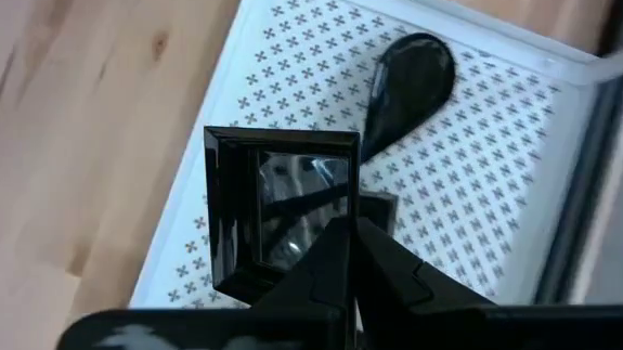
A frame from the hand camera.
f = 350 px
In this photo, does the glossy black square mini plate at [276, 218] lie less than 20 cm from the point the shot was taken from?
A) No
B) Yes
B
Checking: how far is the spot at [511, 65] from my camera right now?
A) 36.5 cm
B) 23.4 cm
B
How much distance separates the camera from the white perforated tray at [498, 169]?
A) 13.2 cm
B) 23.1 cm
B
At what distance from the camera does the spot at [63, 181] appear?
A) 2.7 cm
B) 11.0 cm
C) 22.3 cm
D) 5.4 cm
C
